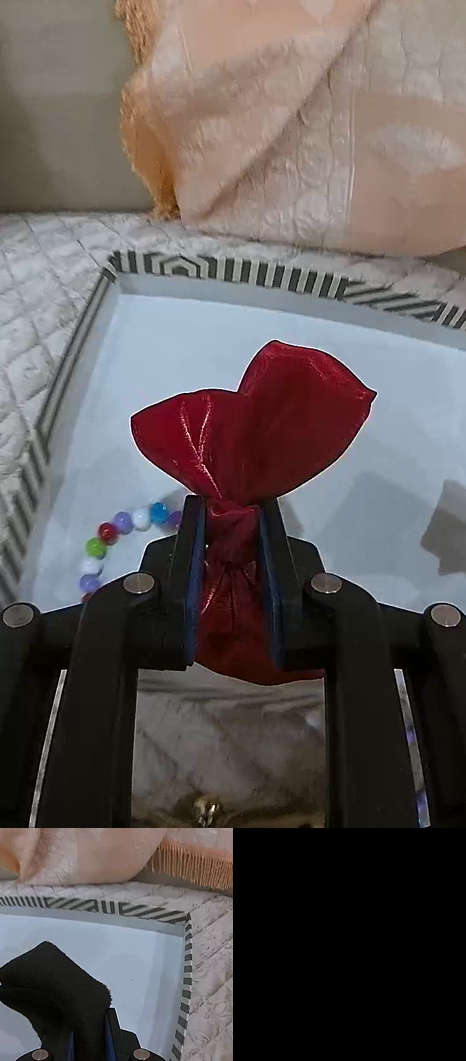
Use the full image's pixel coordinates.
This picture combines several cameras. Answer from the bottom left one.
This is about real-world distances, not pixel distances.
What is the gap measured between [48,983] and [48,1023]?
0.025 m

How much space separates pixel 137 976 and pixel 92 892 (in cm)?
16.7

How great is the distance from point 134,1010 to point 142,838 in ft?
0.682

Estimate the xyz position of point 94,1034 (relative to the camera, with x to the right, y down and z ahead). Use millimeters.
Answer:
(-10, 46, 100)

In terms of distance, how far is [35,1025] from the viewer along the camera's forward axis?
4.82 inches

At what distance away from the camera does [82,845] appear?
0.289 m

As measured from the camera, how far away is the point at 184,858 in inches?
10.06

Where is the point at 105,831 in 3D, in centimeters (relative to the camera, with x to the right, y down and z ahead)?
(-1.0, -15.7, 26.0)

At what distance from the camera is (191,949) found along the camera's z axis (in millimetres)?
186

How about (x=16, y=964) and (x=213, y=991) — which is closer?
(x=16, y=964)

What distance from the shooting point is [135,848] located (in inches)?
10.20

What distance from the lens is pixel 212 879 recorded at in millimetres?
263

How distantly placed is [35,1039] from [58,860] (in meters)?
0.277

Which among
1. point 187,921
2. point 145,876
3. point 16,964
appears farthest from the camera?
point 145,876

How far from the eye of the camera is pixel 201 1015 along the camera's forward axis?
0.183m

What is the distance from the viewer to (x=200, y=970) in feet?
0.703

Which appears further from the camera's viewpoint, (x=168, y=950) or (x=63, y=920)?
(x=63, y=920)
